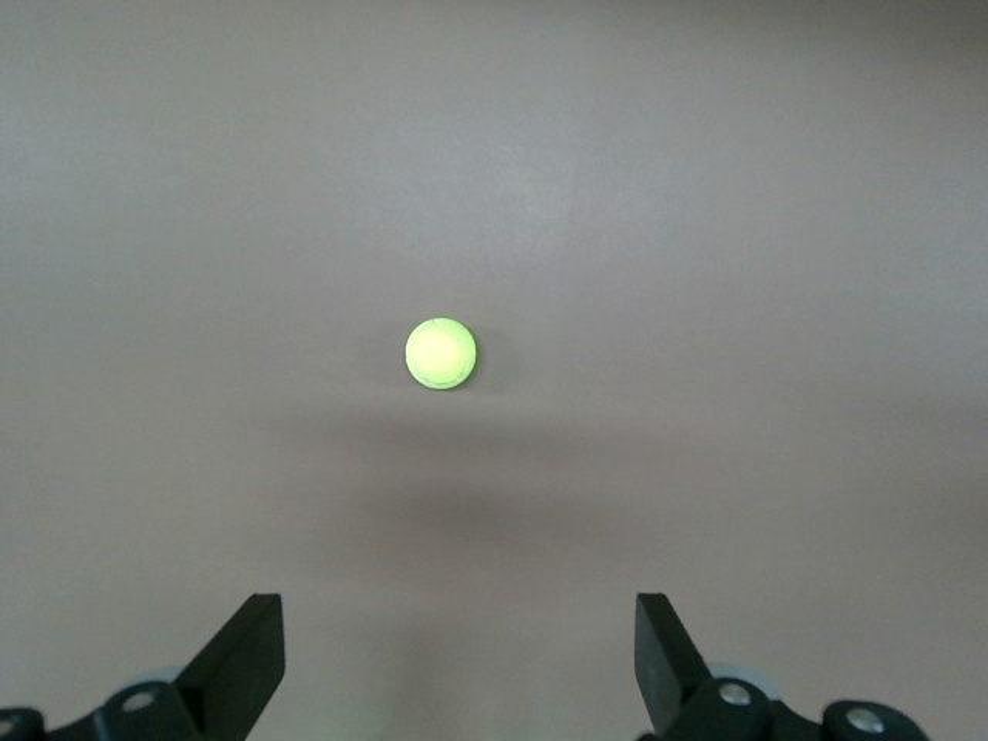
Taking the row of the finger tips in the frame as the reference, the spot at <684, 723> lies below it.
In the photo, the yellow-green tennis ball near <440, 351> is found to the left of the gripper.
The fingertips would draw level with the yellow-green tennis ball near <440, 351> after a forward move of 39.3 cm.
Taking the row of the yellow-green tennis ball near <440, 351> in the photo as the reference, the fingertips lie below it.
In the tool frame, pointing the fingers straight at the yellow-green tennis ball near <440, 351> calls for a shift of 4.4 cm left and 5.2 cm up.
